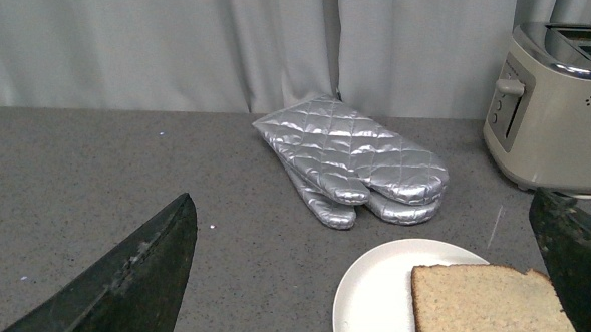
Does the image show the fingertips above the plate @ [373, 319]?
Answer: yes
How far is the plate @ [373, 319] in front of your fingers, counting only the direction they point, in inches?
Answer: 6.2
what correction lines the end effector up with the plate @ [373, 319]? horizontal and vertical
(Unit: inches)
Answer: 1.6 to the right and 11.0 down
